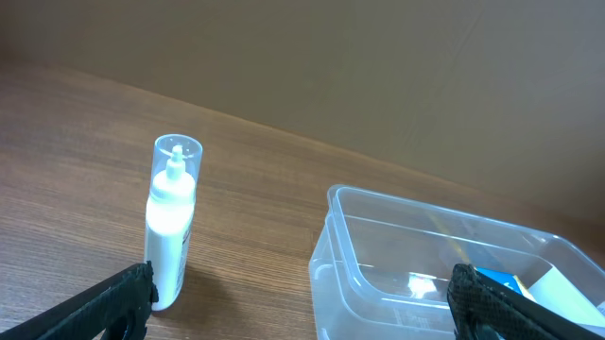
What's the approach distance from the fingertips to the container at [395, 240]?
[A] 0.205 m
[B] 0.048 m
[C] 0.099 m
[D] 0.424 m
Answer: A
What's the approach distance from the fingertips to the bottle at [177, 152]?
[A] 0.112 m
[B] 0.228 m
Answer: A
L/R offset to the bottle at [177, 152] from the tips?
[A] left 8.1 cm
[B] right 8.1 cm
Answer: A
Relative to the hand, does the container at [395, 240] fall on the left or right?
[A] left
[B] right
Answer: B
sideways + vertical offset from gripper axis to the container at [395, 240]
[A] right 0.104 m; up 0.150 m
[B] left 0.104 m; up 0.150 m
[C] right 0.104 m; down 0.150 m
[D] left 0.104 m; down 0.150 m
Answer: C
